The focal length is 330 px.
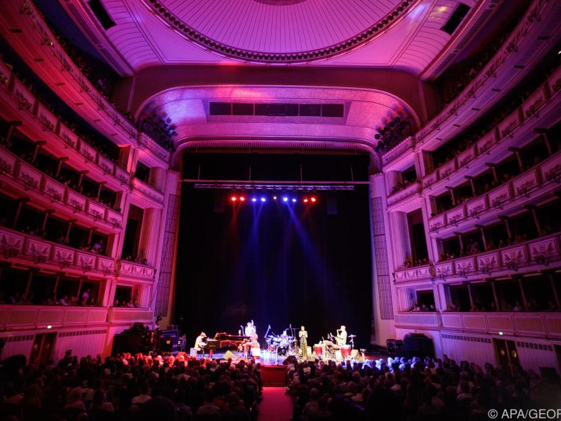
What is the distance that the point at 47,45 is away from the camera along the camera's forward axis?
33.5ft

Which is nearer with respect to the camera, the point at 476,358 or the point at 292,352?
the point at 476,358

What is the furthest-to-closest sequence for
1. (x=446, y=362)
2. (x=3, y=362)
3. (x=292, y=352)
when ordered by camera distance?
(x=292, y=352), (x=446, y=362), (x=3, y=362)

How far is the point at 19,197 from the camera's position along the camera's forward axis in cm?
1007

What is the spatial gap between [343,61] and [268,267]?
1205 centimetres

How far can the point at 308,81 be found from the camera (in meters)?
16.7

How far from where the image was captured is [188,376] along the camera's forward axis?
6.89 m

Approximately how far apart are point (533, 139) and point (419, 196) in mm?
5349

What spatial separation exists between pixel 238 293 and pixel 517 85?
52.9 feet

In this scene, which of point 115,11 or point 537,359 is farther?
point 115,11

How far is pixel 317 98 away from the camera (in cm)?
1761

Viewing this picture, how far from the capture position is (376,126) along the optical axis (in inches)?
760

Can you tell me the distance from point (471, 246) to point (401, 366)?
5.39 m

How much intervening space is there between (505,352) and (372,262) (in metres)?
9.10

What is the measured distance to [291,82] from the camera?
1665cm

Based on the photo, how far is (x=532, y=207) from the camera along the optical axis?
10490mm

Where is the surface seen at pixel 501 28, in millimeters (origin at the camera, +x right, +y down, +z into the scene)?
(8874, -7310, 13216)

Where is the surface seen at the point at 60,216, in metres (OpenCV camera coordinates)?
(-8.07, 0.24, 11.91)

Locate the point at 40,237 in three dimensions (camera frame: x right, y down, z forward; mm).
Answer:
(-7673, 856, 10397)

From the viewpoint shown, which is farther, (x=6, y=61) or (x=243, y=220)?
(x=243, y=220)

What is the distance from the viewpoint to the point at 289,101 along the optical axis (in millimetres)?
17911

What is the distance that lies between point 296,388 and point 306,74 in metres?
14.6

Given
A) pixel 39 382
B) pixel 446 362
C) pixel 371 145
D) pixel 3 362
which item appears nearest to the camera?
pixel 39 382
